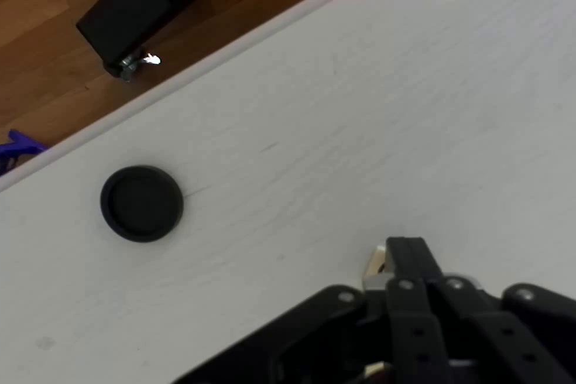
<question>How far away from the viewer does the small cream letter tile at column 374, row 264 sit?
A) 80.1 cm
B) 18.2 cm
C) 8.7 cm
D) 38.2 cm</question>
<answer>B</answer>
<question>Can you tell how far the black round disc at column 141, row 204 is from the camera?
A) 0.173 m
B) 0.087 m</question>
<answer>A</answer>
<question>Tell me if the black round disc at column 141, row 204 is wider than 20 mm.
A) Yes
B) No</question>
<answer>A</answer>
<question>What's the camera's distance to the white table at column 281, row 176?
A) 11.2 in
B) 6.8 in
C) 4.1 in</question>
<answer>B</answer>
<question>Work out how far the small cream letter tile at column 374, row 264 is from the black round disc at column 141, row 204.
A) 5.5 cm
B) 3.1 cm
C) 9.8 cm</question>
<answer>C</answer>
